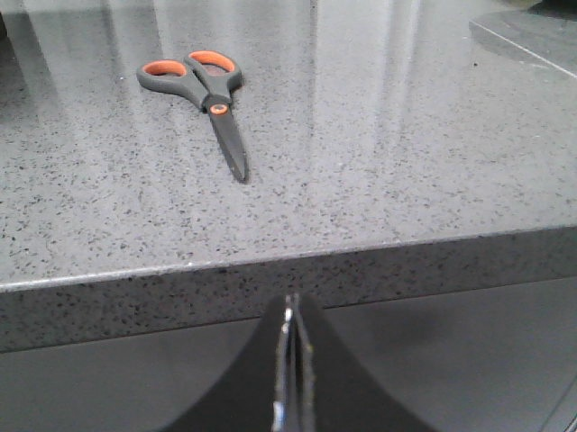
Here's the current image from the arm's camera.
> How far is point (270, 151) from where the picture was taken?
10.6 in
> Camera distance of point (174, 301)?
7.8 in
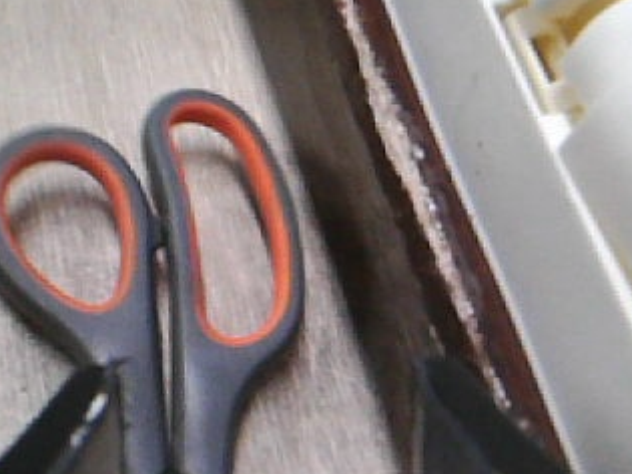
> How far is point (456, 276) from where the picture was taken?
7.0 in
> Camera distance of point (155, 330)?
8.9 in
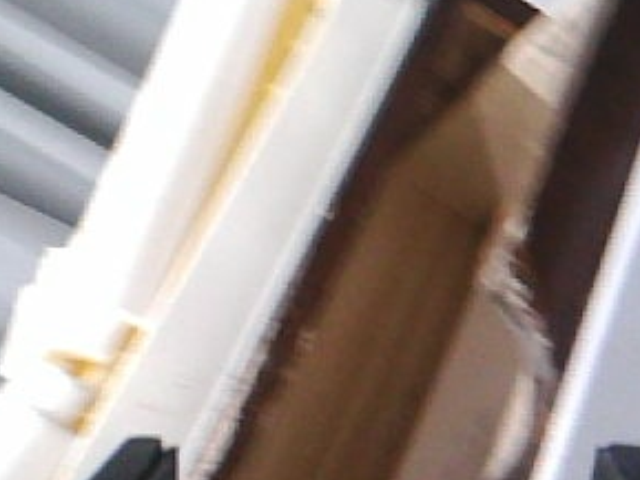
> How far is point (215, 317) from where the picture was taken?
12.0 in
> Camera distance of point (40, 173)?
34.4 in
